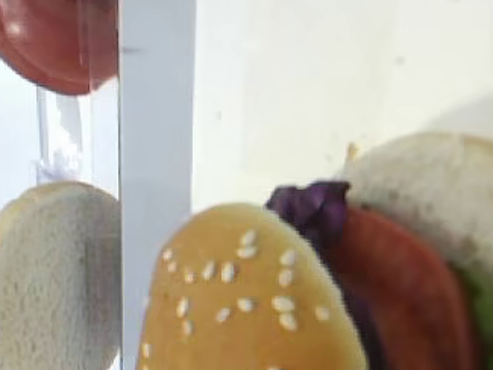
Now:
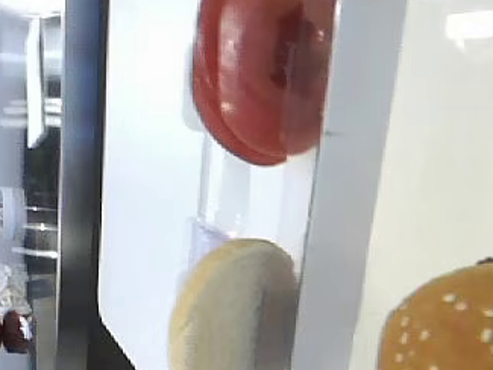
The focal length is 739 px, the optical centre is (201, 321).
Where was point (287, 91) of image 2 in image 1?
[80, 4]
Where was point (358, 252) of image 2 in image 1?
[181, 188]
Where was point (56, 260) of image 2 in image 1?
out of view
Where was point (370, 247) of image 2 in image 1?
[193, 182]
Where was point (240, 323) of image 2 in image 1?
[59, 280]
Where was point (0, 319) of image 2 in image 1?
out of view
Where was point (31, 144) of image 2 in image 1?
out of view
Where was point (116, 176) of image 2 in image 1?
out of view
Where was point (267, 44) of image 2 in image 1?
out of view
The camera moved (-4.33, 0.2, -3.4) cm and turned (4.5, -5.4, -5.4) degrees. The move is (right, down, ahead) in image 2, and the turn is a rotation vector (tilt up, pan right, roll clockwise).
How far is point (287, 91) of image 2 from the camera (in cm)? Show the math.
In image 1: (80, 4)
Lens distortion: small
Without the rotation = (80, 4) rotated by (-4.5, 5.4, 5.4) degrees = (180, 67)
Disparity in x = 180 - 287 = -107 px
Pixels from centre = 180 - 201 = -21 px
Depth = (focal length * move right - pixels from centre * move ahead) / disparity = (739 * (-4.33) - (-21) * (-3.4)) / (-107) = (-3199.87 - 71.4) / (-107) = -3271.27 / (-107) = 30.6 cm
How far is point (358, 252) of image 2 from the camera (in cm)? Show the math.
In image 1: (181, 188)
Lens distortion: small
Without the rotation = (181, 188) rotated by (-4.5, 5.4, 5.4) degrees = (260, 249)
Disparity in x = 260 - 358 = -98 px
Pixels from centre = 260 - 201 = 59 px
Depth = (focal length * move right - pixels from centre * move ahead) / disparity = (739 * (-4.33) - 59 * (-3.4)) / (-98) = (-3199.87 - (-200.6)) / (-98) = -2999.27 / (-98) = 30.6 cm
